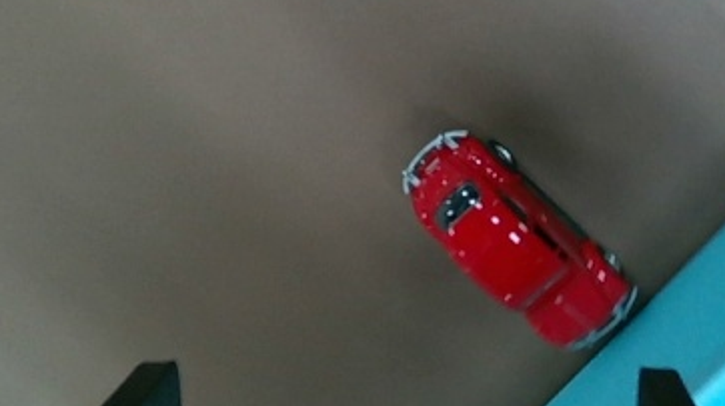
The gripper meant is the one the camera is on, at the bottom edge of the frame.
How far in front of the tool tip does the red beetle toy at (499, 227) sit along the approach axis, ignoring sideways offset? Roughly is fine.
~6in
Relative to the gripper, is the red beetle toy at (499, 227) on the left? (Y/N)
N
